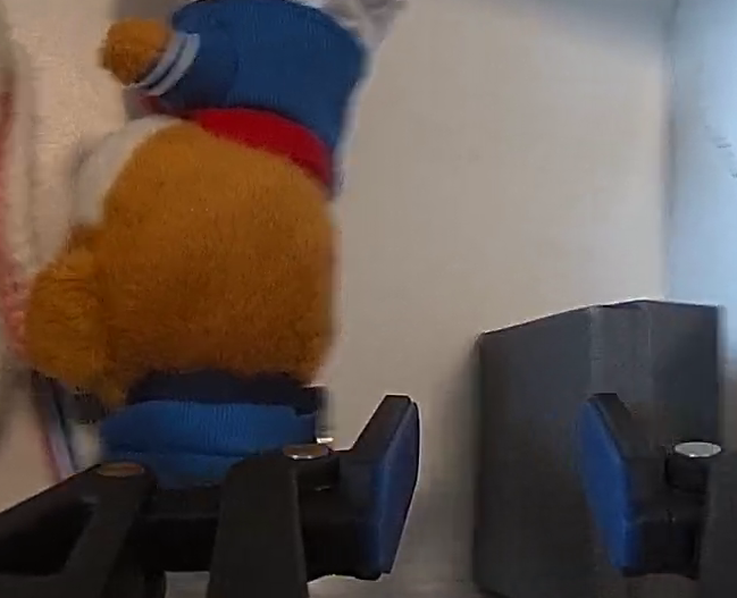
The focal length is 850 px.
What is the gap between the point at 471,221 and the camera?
24.4 cm

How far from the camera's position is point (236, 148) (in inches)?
6.30

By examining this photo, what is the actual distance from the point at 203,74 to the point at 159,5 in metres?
0.065

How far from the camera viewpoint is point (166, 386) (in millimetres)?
149

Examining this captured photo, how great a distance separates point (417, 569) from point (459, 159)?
11.9 centimetres

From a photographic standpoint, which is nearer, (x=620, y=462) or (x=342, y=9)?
(x=620, y=462)

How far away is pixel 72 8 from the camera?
19.9cm

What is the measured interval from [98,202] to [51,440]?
2.70 inches

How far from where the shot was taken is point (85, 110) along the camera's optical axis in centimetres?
19.8

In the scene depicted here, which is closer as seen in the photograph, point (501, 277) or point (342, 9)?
point (342, 9)

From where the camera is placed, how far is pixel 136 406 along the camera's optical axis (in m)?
0.148

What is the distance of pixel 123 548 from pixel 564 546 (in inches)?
5.28

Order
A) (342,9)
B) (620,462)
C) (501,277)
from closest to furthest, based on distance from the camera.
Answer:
(620,462) < (342,9) < (501,277)

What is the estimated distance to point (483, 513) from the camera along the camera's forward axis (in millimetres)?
232

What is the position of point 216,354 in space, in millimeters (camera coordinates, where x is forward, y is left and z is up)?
(155, 28, -10)

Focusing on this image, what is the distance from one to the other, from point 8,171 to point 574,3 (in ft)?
0.624

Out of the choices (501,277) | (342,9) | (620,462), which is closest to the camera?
(620,462)

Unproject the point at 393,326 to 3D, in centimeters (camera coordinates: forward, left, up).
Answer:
(23.1, -0.7, -0.7)

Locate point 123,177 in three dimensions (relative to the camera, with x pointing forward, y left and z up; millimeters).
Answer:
(149, 45, 21)

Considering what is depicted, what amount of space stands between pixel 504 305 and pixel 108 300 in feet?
0.433

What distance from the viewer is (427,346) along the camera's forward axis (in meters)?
0.236

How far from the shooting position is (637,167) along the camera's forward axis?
0.272m
